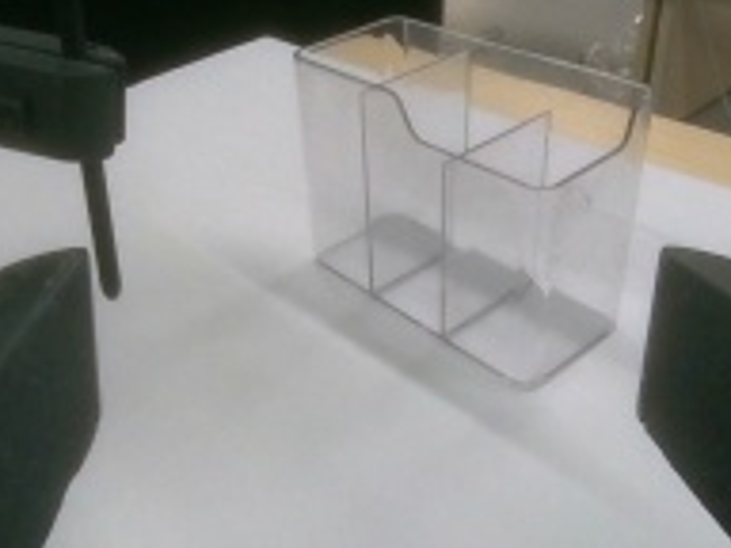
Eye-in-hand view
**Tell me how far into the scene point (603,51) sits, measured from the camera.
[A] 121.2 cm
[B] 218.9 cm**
[B]

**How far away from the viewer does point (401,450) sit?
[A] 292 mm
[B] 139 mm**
[A]

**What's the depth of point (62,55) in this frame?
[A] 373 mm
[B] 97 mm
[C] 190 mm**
[C]

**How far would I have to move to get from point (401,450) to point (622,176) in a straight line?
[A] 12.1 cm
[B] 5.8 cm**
[A]

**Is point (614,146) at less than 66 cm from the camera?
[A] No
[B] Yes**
[B]

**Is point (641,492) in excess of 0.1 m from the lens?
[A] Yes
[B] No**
[A]

